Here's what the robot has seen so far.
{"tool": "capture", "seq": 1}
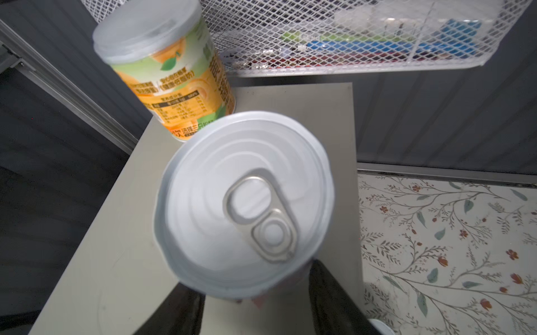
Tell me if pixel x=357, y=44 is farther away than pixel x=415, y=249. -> nope
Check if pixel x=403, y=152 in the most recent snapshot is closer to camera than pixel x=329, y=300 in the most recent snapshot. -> nope
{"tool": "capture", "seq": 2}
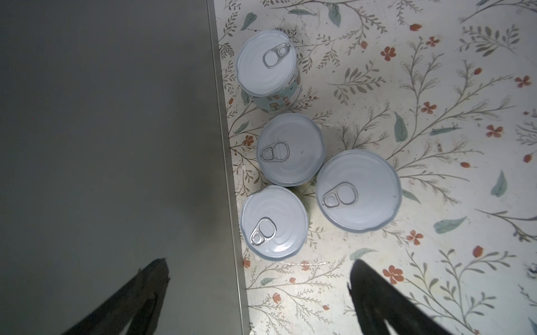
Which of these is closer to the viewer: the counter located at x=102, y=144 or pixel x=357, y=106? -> It's the counter located at x=102, y=144.
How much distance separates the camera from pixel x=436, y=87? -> It's roughly 8.6 in from the lens.
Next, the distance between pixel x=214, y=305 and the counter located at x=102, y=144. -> The distance is about 7.8 in.
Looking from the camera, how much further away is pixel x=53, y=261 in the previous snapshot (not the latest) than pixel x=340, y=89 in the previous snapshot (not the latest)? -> Close to 14.3 in.
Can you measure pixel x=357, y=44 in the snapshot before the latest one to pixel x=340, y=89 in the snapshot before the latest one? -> It comes to 2.2 in.
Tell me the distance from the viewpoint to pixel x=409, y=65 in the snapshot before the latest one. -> The depth is 6.7 in.
